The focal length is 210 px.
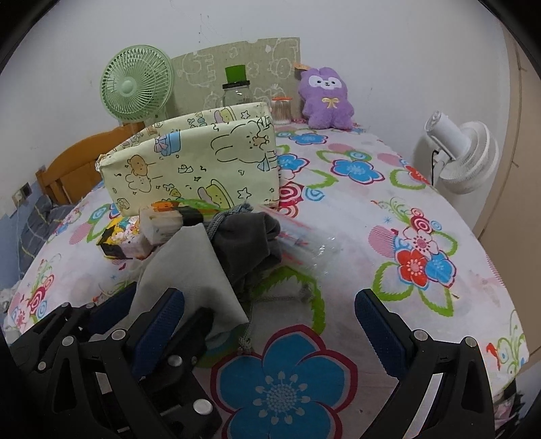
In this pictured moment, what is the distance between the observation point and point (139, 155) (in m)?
0.16

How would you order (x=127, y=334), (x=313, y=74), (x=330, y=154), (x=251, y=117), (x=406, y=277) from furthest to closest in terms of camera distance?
(x=313, y=74), (x=330, y=154), (x=251, y=117), (x=406, y=277), (x=127, y=334)

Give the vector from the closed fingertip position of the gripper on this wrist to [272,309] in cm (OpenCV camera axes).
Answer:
(0.1, 1.7, 0.6)

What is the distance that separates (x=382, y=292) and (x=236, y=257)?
10.8cm

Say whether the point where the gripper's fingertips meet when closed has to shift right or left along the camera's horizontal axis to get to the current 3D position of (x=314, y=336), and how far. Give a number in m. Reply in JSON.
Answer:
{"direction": "right", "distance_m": 0.028}

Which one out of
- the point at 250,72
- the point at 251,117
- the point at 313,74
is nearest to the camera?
the point at 251,117

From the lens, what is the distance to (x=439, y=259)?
14.4 centimetres

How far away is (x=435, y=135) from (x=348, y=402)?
0.70 metres

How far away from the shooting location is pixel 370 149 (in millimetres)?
351

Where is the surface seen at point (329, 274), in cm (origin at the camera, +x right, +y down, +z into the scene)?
(4.6, 3.3, 15.2)

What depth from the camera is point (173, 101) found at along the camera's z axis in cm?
54.3

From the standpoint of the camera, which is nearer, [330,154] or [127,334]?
[127,334]

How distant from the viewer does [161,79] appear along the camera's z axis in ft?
1.12

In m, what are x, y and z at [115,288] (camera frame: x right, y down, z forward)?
(-0.147, 0.055, 0.155)

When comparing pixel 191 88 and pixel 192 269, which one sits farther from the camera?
pixel 191 88

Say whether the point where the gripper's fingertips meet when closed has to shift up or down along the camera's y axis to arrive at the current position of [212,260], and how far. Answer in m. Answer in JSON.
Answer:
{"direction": "up", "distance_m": 0.020}

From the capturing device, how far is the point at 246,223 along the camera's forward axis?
129mm

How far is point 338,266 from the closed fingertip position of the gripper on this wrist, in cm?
6.0

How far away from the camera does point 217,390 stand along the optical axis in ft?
0.31

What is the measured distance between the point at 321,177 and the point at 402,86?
596 mm

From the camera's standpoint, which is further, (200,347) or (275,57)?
(275,57)

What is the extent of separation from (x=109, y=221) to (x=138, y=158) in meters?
0.15

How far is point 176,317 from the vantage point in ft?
0.31

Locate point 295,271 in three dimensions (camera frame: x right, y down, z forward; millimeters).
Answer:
(20, 31, 157)

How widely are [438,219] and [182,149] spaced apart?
28.1 cm

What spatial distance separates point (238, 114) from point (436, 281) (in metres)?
0.32

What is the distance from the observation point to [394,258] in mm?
154
